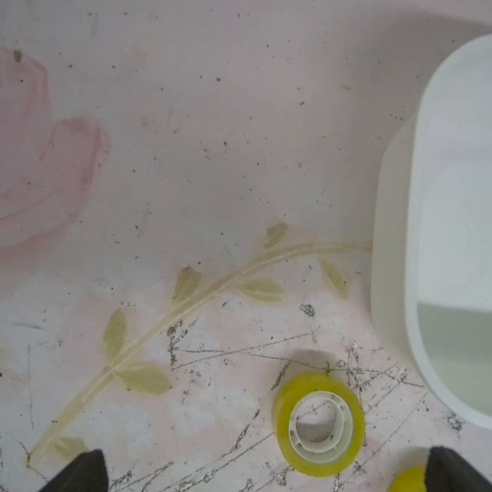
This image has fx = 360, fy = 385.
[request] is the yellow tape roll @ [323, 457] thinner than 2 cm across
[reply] No.
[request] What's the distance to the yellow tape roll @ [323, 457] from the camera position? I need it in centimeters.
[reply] 19.1 cm.
